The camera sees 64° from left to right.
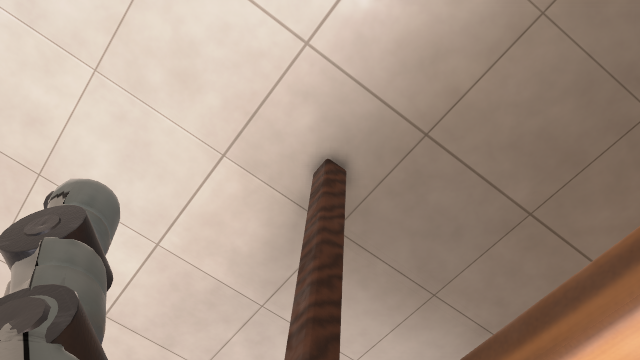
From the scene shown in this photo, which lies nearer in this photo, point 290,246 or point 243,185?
point 243,185

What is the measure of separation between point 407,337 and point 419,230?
1.087 feet

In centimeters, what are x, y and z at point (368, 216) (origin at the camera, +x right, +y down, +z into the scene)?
(10.8, 8.1, 113.4)

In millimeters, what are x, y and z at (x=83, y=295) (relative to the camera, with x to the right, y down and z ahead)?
(-43, 21, 94)

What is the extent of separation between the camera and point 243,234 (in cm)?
118.0

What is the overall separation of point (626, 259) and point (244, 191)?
0.906 meters

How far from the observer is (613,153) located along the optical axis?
102.5 centimetres

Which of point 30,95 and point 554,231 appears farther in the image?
point 554,231

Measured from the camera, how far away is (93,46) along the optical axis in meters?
0.985

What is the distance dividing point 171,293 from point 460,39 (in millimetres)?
901

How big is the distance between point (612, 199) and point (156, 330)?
1.140 metres

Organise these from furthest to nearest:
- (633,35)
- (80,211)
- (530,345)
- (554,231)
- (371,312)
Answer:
1. (371,312)
2. (554,231)
3. (633,35)
4. (530,345)
5. (80,211)

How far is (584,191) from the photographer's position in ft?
3.512

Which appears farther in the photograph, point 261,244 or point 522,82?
point 261,244

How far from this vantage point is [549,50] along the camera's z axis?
0.934 m

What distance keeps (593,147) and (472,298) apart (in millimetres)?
445

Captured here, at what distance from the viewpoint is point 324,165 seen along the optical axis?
1.043 m

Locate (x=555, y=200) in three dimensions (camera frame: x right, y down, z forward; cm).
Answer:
(50.0, 4.3, 108.5)

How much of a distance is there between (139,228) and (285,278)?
36.2cm

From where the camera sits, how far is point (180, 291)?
127.8 centimetres

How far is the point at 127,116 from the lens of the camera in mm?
1053

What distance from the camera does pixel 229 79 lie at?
3.281ft

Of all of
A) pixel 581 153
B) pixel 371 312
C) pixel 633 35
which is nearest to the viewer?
pixel 633 35
